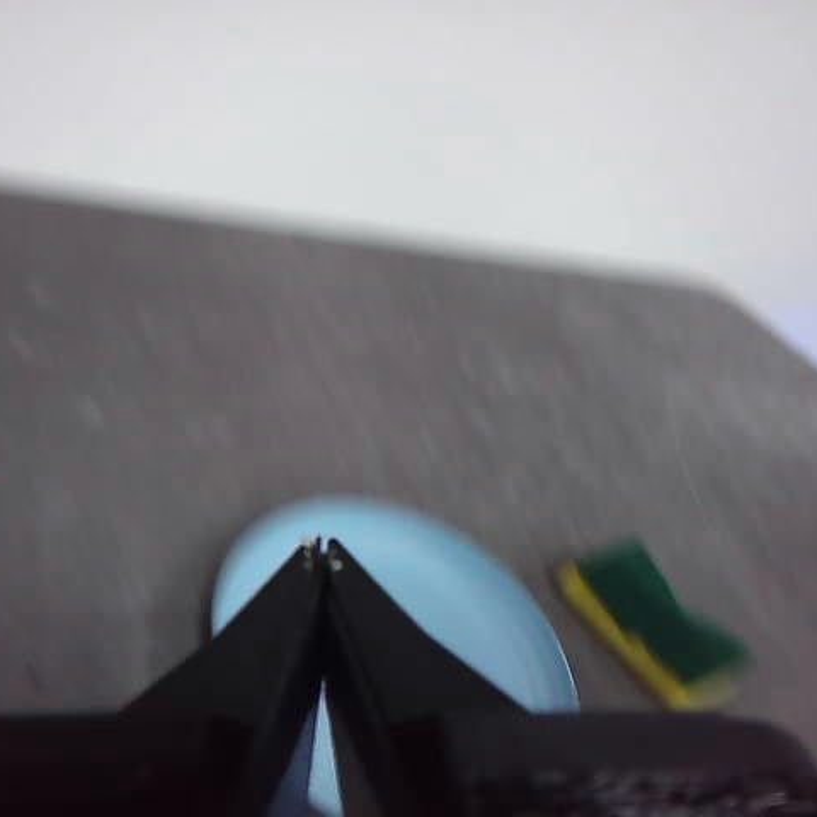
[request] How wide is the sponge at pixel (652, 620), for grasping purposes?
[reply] The sponge at pixel (652, 620) has a width of 5.1 centimeters.
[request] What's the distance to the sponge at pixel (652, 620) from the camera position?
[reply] From where the picture was taken, the sponge at pixel (652, 620) is about 48.4 centimeters away.
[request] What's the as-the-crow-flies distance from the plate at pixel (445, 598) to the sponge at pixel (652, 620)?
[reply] The distance from the plate at pixel (445, 598) to the sponge at pixel (652, 620) is 13.5 centimeters.
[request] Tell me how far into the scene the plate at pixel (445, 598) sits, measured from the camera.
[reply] From where the picture was taken, the plate at pixel (445, 598) is about 46.3 centimeters away.
